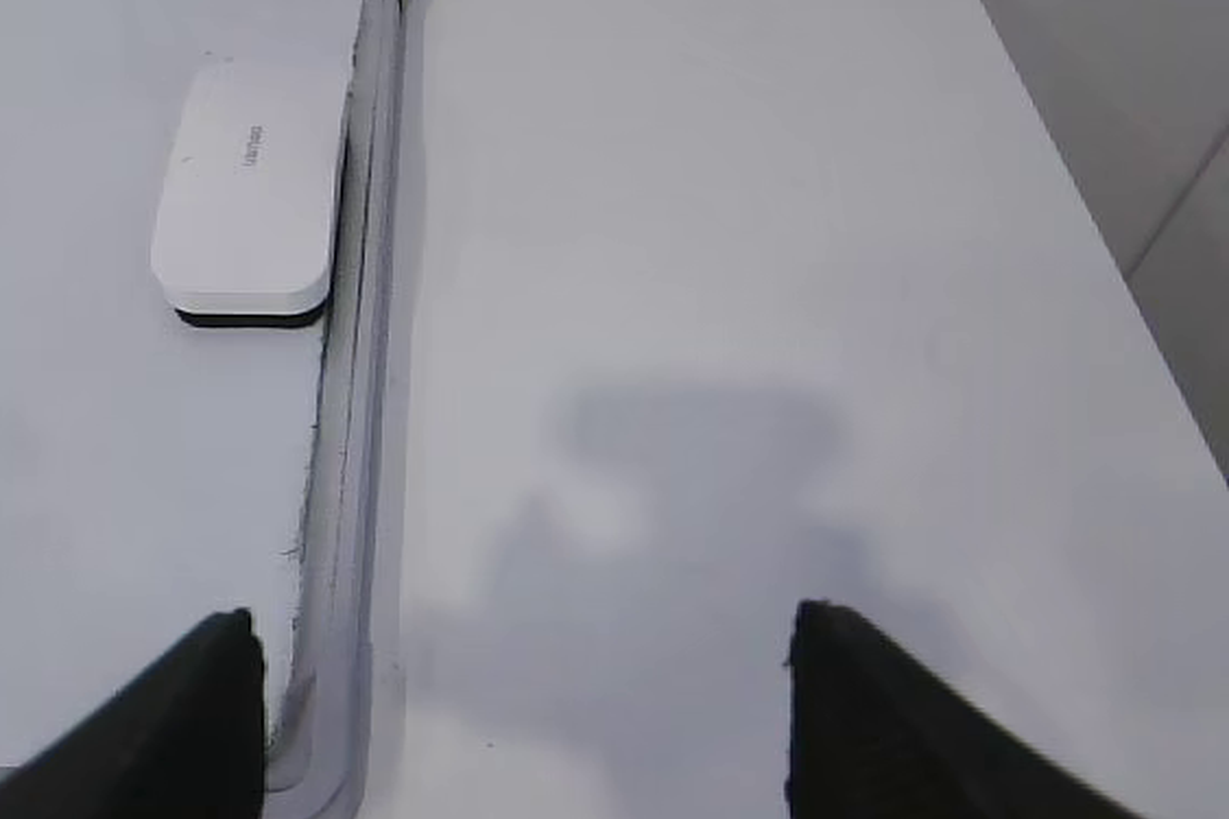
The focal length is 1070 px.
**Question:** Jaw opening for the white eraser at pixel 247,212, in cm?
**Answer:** approx. 6.3 cm

